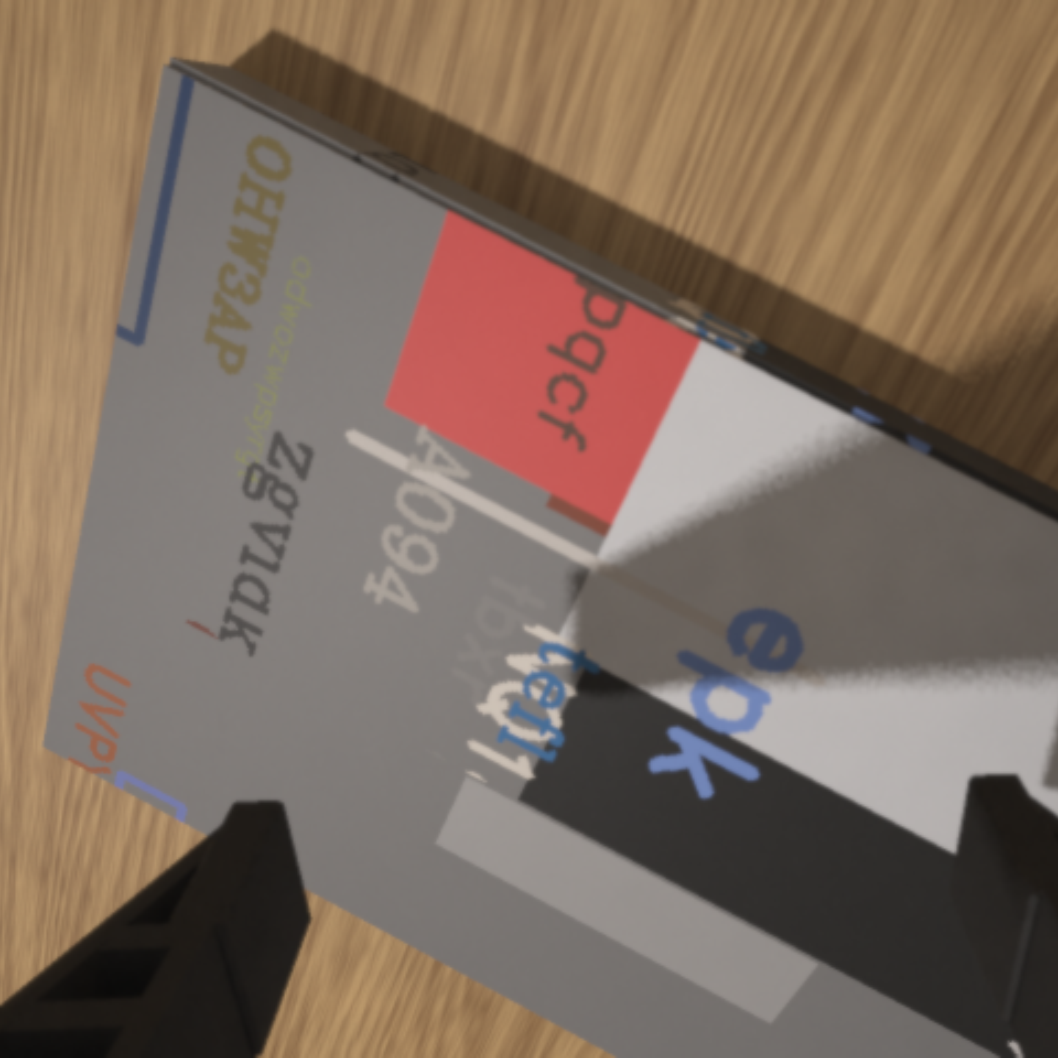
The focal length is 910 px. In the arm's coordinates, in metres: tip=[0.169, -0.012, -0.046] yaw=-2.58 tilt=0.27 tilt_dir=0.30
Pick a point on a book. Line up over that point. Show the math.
Book: at (635, 620)
Where the gripper would land: (676, 720)
Offset right in the picture ≈ -0.005 m
Offset up in the picture ≈ 0.016 m
Picture right, in the arm's axes = (cos(yaw), sin(yaw)) = (cos(-2.58), sin(-2.58)) = (-0.846, -0.533)
Picture up, in the arm's axes = (-sin(yaw), cos(yaw)) = (0.533, -0.846)
Move = offset right × picture right + offset up × picture up = -0.005 × (-0.846, -0.533) + 0.016 × (0.533, -0.846) = (0.013, -0.011) m
Target = tip + move = (0.169, -0.012) + (0.013, -0.011) = (0.182, -0.023) m
Distance to move = √(0.013² + (-0.011)²) = 0.017 m
Lined up already (within 0.02 m)? 0.017 < 0.02, so yes
